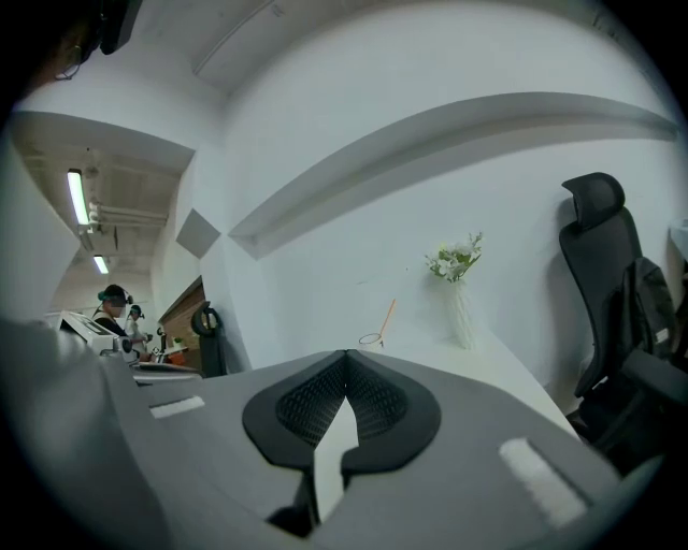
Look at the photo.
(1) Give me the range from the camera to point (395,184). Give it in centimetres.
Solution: Approximately 55.4 cm.
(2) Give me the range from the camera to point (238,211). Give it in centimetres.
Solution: Approximately 70.2 cm.
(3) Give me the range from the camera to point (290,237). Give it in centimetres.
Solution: Approximately 76.3 cm.
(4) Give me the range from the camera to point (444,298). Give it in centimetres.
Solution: Approximately 50.5 cm.
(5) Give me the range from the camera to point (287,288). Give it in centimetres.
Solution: Approximately 78.2 cm.
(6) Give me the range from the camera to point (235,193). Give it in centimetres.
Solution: Approximately 71.7 cm.
